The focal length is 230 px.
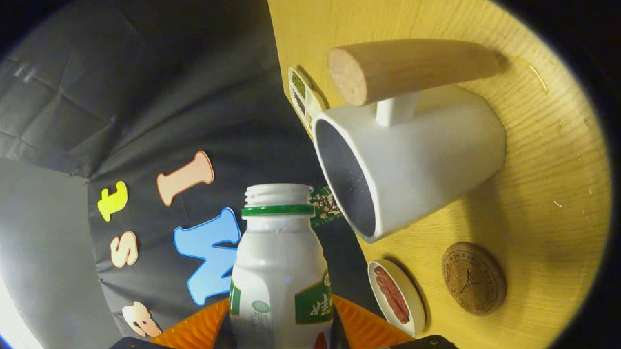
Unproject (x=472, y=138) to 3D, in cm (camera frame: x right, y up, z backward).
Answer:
(8.8, 2.7, -9.8)

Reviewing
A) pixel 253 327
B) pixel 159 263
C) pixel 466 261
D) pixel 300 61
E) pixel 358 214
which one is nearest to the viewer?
pixel 253 327

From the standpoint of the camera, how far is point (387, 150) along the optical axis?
0.302 feet

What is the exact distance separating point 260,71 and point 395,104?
102.7 cm

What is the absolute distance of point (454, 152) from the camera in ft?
0.319

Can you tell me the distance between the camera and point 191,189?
873mm

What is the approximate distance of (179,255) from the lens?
757mm

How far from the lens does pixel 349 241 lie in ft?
2.378

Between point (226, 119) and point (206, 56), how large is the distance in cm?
38.2

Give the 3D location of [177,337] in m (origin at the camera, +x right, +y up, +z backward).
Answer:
(-0.059, -0.082, -0.062)

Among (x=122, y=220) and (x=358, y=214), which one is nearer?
(x=358, y=214)

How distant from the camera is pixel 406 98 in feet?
0.260

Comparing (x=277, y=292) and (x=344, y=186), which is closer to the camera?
(x=277, y=292)

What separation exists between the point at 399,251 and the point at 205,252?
2.372 feet

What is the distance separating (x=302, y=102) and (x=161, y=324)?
1.155 meters

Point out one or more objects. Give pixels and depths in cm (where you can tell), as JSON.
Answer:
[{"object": "wooden handle", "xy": [410, 68], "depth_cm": 5.9}, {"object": "small white dish", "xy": [398, 297]}, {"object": "wooden table", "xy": [541, 178]}, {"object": "patterned card", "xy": [301, 94], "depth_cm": 52.5}, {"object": "small white bottle", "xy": [279, 295], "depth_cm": 8.6}, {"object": "round brown coaster", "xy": [473, 277], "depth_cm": 15.7}]

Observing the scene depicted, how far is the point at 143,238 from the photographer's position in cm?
80.0

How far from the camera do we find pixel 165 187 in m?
0.887
